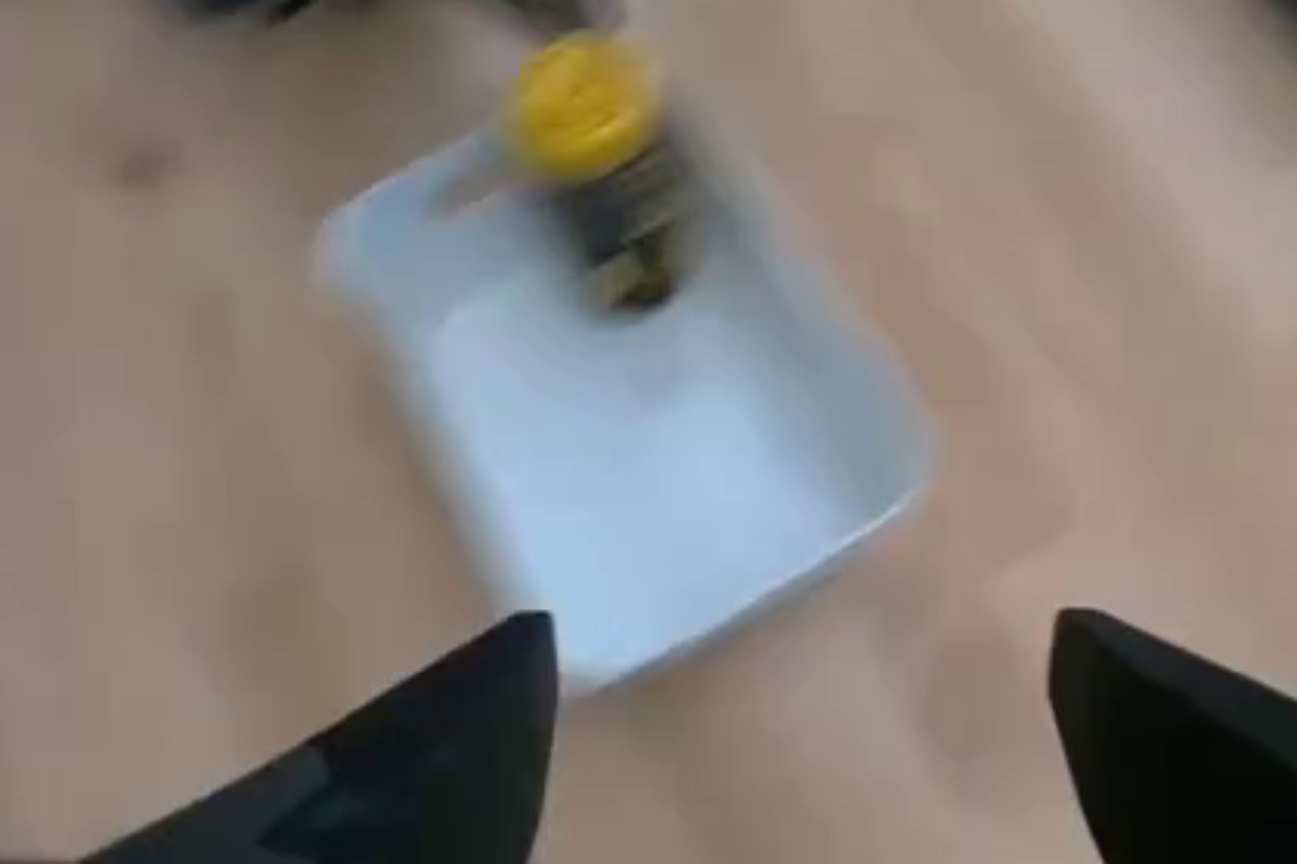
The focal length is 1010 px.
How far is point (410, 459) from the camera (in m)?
0.41
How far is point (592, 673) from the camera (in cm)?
36.7
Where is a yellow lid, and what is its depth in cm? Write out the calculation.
Pixel: (583, 100)
Edges: (515, 138), (646, 73)
Apparent size = sqrt((646 - 515)**2 + (138 - 73)**2) = 146 px
Actual size ~ 4.6 cm
Depth = focal length * actual size / apparent size = 1010 * 4.6 / 146 = 31.8 cm
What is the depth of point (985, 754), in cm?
35.5
